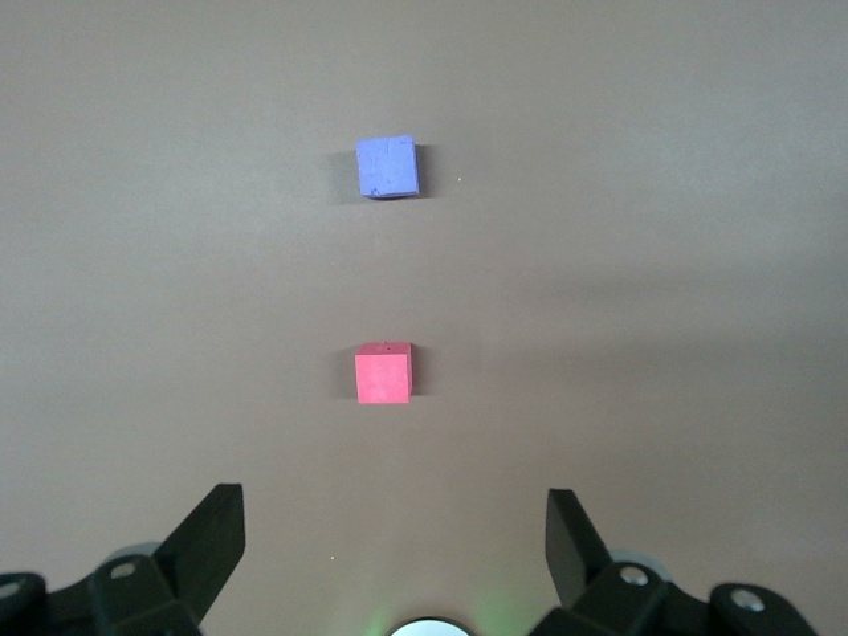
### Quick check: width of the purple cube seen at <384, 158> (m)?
Around 0.060m across.

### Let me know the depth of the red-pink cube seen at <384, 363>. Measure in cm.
Roughly 59.6cm from the viewpoint.

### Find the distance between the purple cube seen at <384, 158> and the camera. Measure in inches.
Somewhere near 21.7in.

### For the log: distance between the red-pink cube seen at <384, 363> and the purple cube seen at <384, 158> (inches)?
About 9.0in, straight-line.

